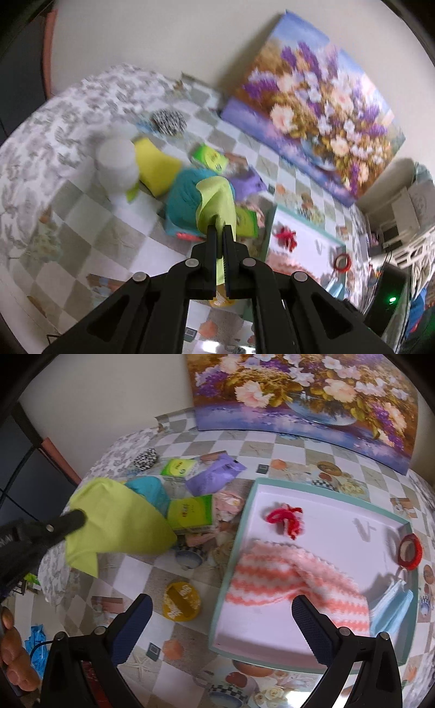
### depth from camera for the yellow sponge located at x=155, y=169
The distance between the camera and the yellow sponge located at x=155, y=169 comes out to 26.2 centimetres.

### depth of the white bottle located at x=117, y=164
The white bottle located at x=117, y=164 sits 16.1 centimetres from the camera.

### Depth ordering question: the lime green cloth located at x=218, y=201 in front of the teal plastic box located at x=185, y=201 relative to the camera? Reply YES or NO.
YES

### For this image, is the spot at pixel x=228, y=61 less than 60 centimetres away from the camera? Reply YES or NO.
YES

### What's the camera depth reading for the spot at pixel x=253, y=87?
The range from the camera to the spot at pixel x=253, y=87 is 38.0 centimetres.

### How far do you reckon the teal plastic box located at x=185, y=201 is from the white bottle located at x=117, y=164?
The 3D distance between the teal plastic box located at x=185, y=201 and the white bottle located at x=117, y=164 comes to 9.0 centimetres.

